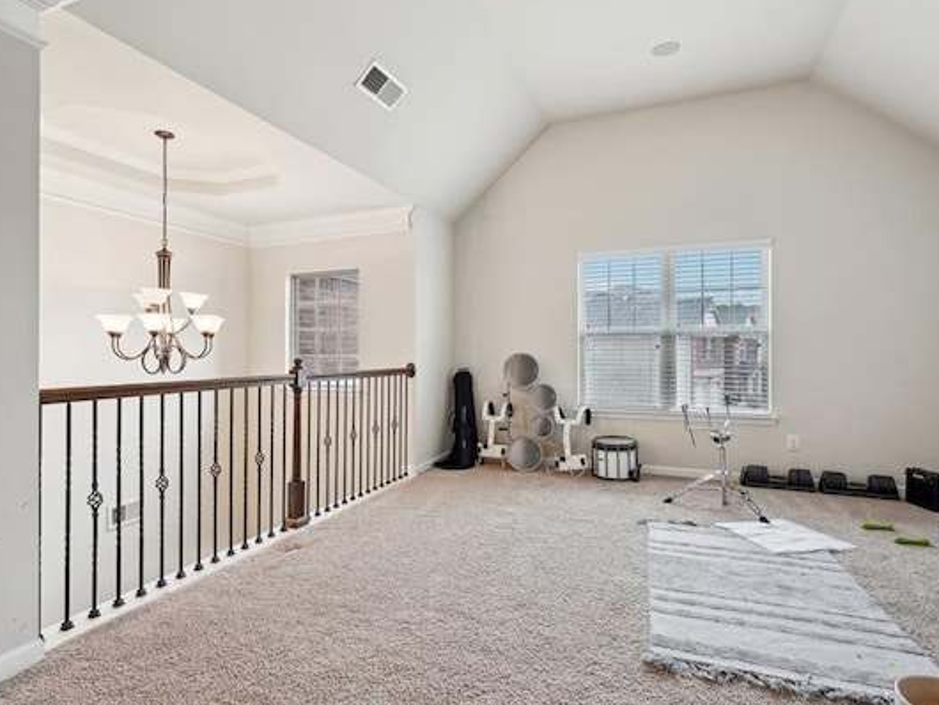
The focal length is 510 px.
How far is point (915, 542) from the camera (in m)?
2.938
